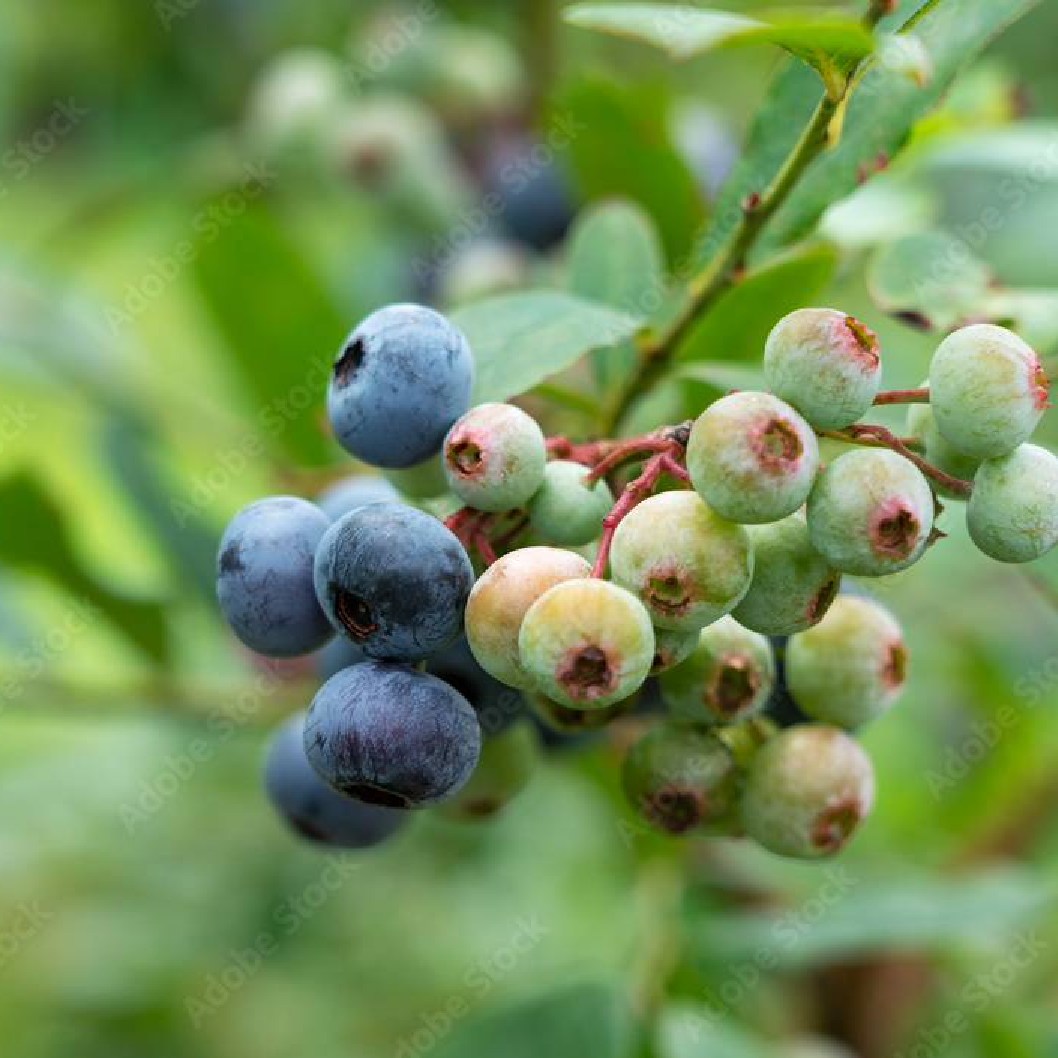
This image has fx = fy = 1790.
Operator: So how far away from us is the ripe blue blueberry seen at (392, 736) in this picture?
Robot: Around 5.7 inches.
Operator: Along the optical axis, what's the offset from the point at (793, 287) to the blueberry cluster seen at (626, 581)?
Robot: Around -1.4 inches.
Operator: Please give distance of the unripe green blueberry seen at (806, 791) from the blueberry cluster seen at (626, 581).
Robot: Around 1.2 inches.
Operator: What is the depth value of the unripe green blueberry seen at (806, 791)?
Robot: Around 6.1 inches.
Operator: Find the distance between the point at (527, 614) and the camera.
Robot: Around 5.5 inches.
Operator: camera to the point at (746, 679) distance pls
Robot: Around 6.0 inches.
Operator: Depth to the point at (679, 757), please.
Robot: Around 6.2 inches.
